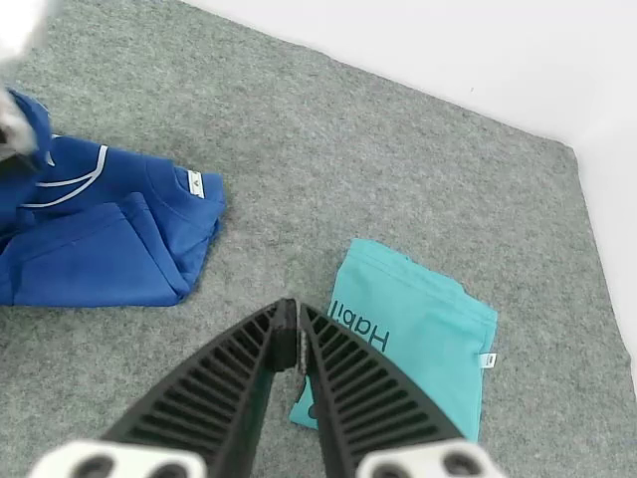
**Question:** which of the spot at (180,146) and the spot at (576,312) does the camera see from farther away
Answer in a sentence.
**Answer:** In terms of distance to the camera, between the spot at (180,146) and the spot at (576,312) the larger belongs to the spot at (576,312).

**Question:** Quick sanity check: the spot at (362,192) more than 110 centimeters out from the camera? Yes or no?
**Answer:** no

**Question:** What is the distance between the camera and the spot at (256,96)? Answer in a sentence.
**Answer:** The spot at (256,96) is at a depth of 46.8 centimeters.

